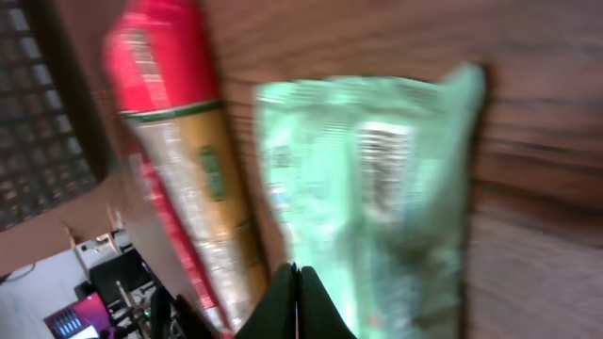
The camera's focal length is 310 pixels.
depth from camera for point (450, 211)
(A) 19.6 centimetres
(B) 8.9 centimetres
B
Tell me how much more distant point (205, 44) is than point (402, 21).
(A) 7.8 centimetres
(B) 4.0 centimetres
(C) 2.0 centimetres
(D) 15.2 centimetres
A
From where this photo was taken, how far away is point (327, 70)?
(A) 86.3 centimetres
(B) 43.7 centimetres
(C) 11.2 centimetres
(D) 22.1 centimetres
C
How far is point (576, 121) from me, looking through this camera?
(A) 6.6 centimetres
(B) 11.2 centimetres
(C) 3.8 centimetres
A
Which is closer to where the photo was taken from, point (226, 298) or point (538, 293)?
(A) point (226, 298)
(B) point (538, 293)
B
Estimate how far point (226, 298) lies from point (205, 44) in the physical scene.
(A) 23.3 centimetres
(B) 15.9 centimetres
B
